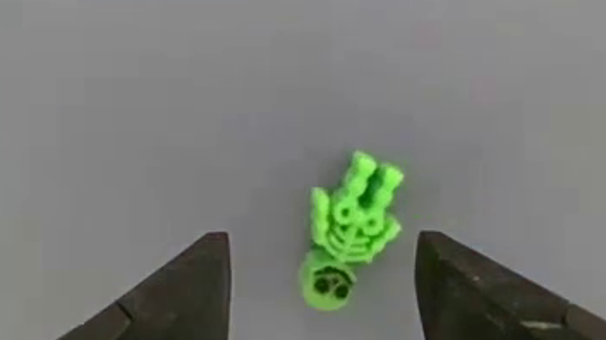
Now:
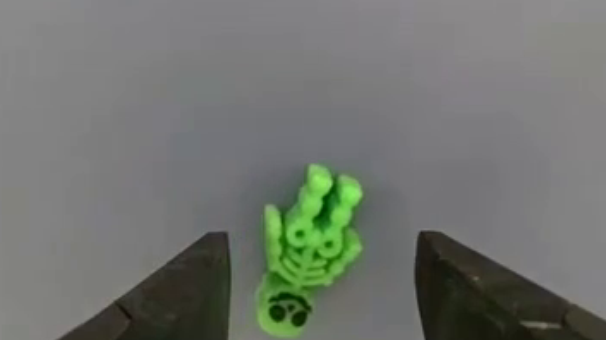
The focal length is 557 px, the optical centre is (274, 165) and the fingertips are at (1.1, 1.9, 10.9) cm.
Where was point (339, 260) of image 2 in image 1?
[380, 238]
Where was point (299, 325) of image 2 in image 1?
[342, 298]
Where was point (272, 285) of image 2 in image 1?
[318, 260]
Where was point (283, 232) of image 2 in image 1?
[330, 209]
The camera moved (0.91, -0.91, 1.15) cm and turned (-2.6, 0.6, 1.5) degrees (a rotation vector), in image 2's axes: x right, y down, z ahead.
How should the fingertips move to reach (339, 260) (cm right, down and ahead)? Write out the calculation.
Same point in image 1: (380, 238)
Lens distortion: small
Without the rotation = (380, 238) rotated by (2.6, -0.6, -1.5) degrees = (375, 210)
Shift in y = 210 − 260 = -50 px
Pixels from centre = 210 − 165 = 45 px
Depth = (focal length × move down − pixels from centre × move ahead) ÷ shift = (557 × (-0.91) − 45 × 1.15) ÷ (-50) = (-506.87 − 51.75) ÷ (-50) = -558.62 ÷ (-50) = 11.2 cm
Right of the camera = (x − centre x) × depth ÷ focal length = (339 − 274) × 11.2 ÷ 557 = 1.3 cm
Down from the camera = (y − centre y) × depth ÷ focal length = (260 − 165) × 11.2 ÷ 557 = 1.9 cm
From the fingertips = (right, down, depth) − fingertips = (1.3, 1.9, 11.2) − (1.1, 1.9, 10.9) = (0.2, 0.0, 0.3) cm
Between the fingers? yes
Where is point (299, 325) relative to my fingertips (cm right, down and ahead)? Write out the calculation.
Same point in image 1: (342, 298)
Lens distortion: small
Without the rotation = (342, 298) rotated by (2.6, -0.6, -1.5) degrees = (339, 270)
Shift in y = 270 − 325 = -55 px
Pixels from centre = 270 − 165 = 105 px
Depth = (focal length × move down − pixels from centre × move ahead) ÷ shift = (557 × (-0.91) − 105 × 1.15) ÷ (-55) = (-506.87 − 120.75) ÷ (-55) = -627.62 ÷ (-55) = 11.4 cm
Right of the camera = (x − centre x) × depth ÷ focal length = (299 − 274) × 11.4 ÷ 557 = 0.5 cm
Down from the camera = (y − centre y) × depth ÷ focal length = (325 − 165) × 11.4 ÷ 557 = 3.3 cm
From the fingertips = (right, down, depth) − fingertips = (0.5, 3.3, 11.4) − (1.1, 1.9, 10.9) = (-0.6, 1.4, 0.5) cm
Between the fingers? maybe
